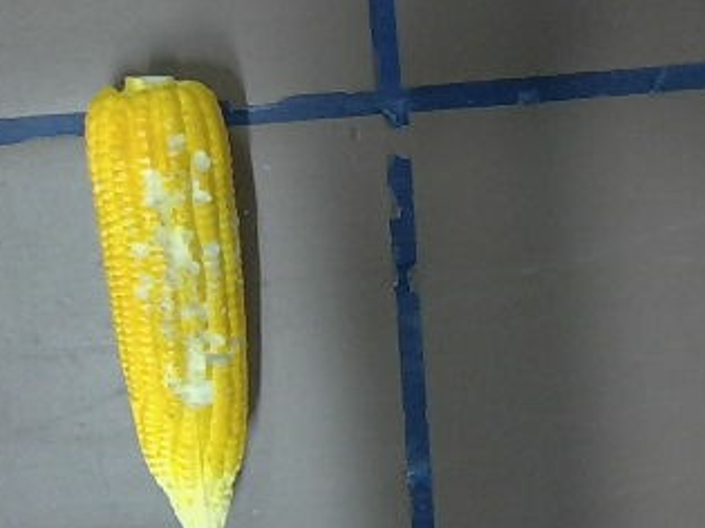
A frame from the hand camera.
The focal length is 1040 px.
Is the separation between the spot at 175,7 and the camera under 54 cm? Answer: Yes
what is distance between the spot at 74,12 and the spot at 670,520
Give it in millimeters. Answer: Estimated: 324 mm.
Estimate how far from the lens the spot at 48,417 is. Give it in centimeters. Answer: Roughly 43.1 cm from the viewpoint.
